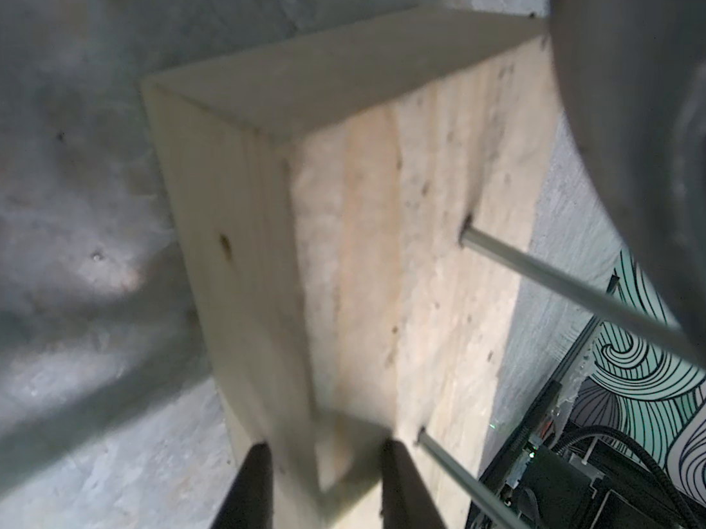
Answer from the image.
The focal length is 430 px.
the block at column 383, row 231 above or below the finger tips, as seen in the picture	Above.
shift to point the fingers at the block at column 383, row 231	9 mm right and 56 mm up.
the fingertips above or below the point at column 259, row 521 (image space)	Above.
